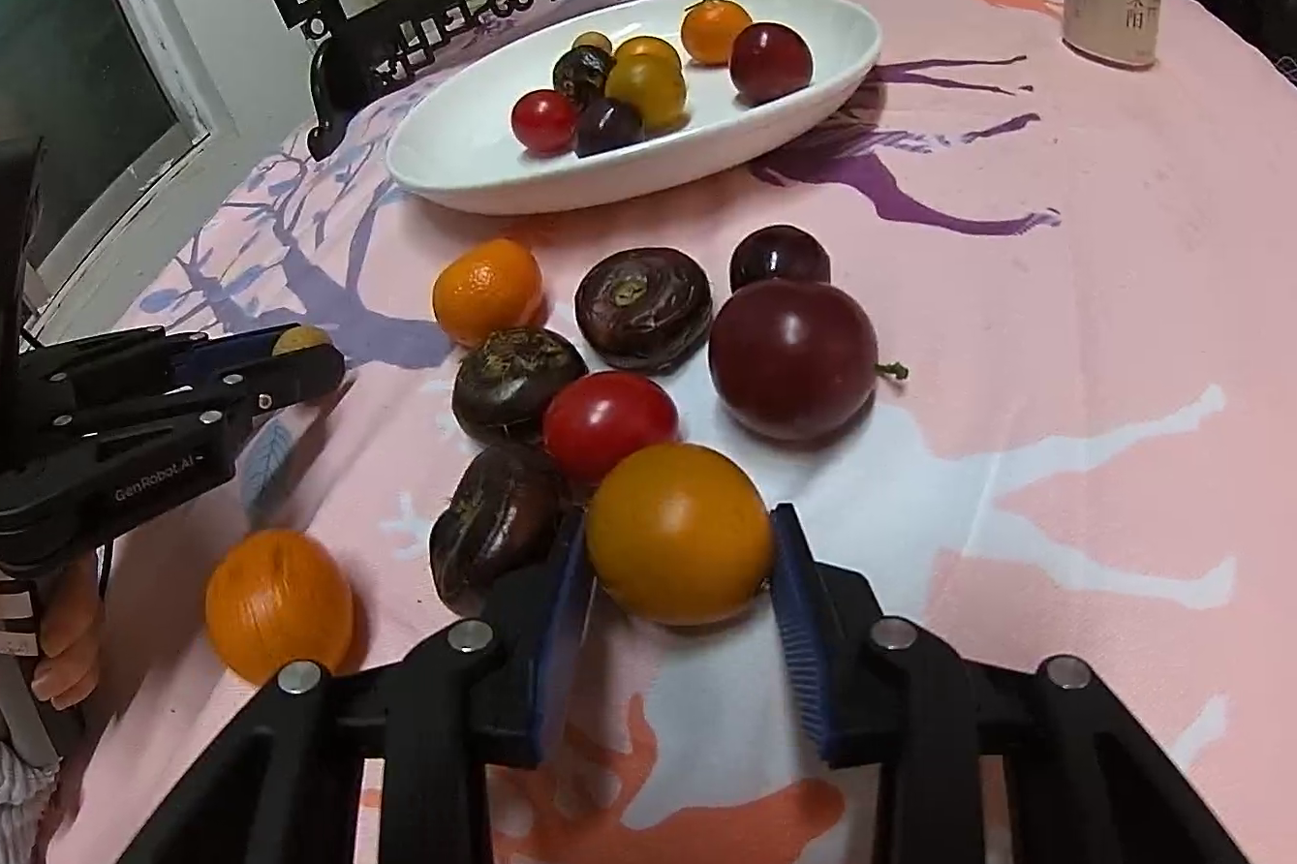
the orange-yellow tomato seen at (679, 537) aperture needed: 36 millimeters
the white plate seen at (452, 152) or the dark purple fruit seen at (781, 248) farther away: the white plate
